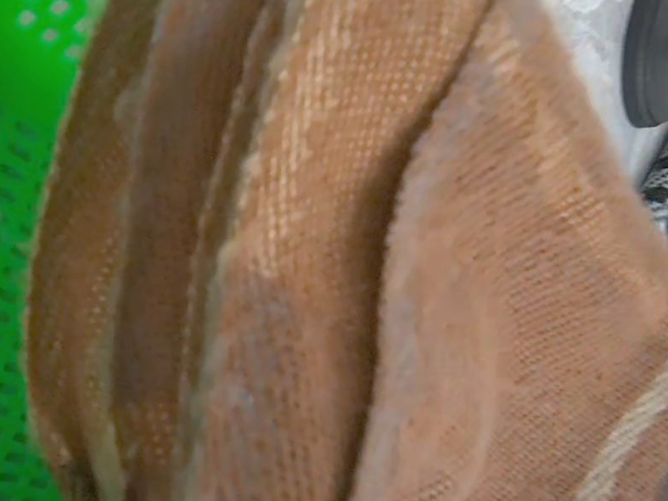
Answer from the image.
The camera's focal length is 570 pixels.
nearer of the spot at pixel (389, 88) and the spot at pixel (529, 447): spot at pixel (389, 88)
viewer distance to the spot at pixel (359, 29) (centimetres): 7
the spot at pixel (439, 278) camera depth (centimetres): 8
farther target (the spot at pixel (390, 149), the spot at pixel (2, 237)): spot at pixel (2, 237)
viewer distance to the spot at pixel (365, 96) (centimetres): 7
direct distance the spot at pixel (439, 278)–the spot at pixel (529, 447) (centimetres): 5
